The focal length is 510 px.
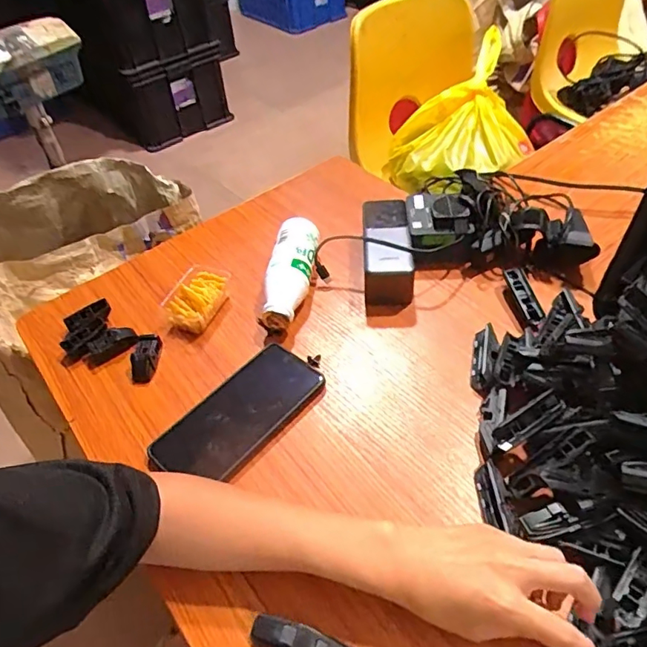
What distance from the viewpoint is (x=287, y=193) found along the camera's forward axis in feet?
2.383

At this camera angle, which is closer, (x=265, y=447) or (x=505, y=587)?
(x=505, y=587)

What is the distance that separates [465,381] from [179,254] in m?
0.398

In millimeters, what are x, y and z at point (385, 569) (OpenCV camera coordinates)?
(41, 161, 334)

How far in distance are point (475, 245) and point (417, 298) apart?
8.9 centimetres

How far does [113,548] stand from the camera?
32.5 cm

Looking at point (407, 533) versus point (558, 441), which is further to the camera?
point (558, 441)

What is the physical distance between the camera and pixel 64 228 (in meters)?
0.760

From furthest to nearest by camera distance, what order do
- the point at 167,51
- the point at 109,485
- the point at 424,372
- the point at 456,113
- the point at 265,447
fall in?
the point at 167,51 → the point at 456,113 → the point at 424,372 → the point at 265,447 → the point at 109,485

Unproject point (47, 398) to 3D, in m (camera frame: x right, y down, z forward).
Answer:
(-0.366, 0.100, 0.675)

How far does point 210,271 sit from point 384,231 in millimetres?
206

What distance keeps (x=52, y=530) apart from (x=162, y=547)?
0.335ft

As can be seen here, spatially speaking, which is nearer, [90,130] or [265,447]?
[265,447]

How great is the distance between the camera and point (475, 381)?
485 mm

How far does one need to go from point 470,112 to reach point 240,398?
0.764 metres

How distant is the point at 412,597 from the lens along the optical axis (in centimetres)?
32.8

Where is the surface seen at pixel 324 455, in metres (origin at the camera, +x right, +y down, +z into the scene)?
(0.001, 0.117, 0.453)

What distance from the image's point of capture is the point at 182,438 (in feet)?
1.517

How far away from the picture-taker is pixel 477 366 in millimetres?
494

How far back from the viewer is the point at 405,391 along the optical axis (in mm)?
491

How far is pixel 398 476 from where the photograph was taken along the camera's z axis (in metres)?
0.435

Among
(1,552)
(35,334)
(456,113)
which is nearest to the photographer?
(1,552)

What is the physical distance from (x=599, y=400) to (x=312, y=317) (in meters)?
0.288
